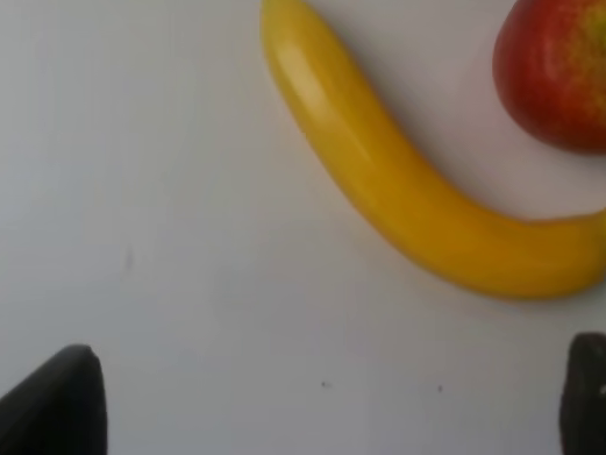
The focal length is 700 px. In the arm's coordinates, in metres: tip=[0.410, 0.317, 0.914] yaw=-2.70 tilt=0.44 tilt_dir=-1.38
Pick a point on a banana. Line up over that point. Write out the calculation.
Banana: at (498, 255)
Going straight down, the gripper lands at: (268, 268)
Error right in the image ≈ 0.089 m
Error up in the image ≈ 0.009 m
Image right, in the arm's axes = (cos(yaw), sin(yaw)) = (cos(-2.70), sin(-2.70)) = (-0.904, -0.427)
Image up, in the arm's axes = (-sin(yaw), cos(yaw)) = (0.427, -0.904)
Move = error right × image right + error up × image up = 0.089 × (-0.904, -0.427) + 0.009 × (0.427, -0.904) = (-0.077, -0.046) m
Target = tip + move = (0.410, 0.317) + (-0.077, -0.046) = (0.333, 0.271) m
Distance to move = √((-0.077)² + (-0.046)²) = 0.090 m
Lined up already (within 0.02 m)? 0.090 ≥ 0.02, so no
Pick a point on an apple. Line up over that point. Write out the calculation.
Apple: at (586, 65)
Going straight down, the gripper lands at: (268, 268)
Error right in the image ≈ 0.112 m
Error up in the image ≈ 0.079 m
Image right, in the arm's axes = (cos(yaw), sin(yaw)) = (cos(-2.70), sin(-2.70)) = (-0.904, -0.427)
Image up, in the arm's axes = (-sin(yaw), cos(yaw)) = (0.427, -0.904)
Move = error right × image right + error up × image up = 0.112 × (-0.904, -0.427) + 0.079 × (0.427, -0.904) = (-0.068, -0.119) m
Target = tip + move = (0.410, 0.317) + (-0.068, -0.119) = (0.342, 0.198) m
Distance to move = √((-0.068)² + (-0.119)²) = 0.137 m
Lined up already (within 0.02 m)? 0.137 ≥ 0.02, so no
